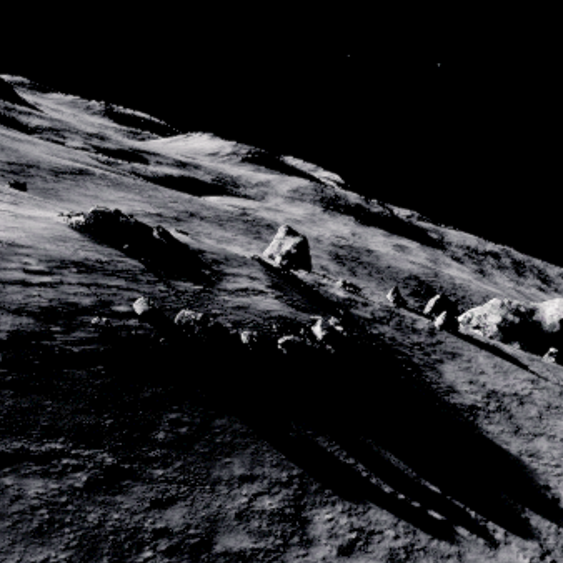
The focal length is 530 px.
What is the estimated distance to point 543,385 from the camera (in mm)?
32910

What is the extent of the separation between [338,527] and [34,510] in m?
6.64

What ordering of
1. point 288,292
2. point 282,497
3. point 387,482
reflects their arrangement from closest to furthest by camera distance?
point 282,497
point 387,482
point 288,292

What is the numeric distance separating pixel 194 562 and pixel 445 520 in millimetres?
7725

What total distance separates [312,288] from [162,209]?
51.0m

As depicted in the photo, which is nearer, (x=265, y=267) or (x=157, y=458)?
(x=157, y=458)

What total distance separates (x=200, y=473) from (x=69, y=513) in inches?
134

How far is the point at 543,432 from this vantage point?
24432mm

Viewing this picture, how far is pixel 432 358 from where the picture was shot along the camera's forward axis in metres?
29.2

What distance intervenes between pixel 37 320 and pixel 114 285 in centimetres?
387

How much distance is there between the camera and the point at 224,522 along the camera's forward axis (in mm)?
10905

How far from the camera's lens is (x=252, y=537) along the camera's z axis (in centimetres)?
1081

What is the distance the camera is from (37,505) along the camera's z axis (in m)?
9.14

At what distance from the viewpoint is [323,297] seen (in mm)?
32024

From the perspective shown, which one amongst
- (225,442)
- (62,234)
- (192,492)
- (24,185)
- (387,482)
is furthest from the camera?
(24,185)

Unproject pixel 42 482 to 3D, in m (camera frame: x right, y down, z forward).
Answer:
(-4.30, 3.62, 9.72)

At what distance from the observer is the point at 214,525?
35.1ft

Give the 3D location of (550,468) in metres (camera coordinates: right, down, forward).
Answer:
(10.43, 7.27, 20.48)

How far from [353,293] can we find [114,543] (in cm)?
3166

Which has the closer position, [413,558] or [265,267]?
[413,558]

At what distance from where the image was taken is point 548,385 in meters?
33.4

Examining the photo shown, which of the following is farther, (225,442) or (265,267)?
(265,267)

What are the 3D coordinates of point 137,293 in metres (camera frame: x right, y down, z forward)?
(-5.05, 0.45, 18.84)
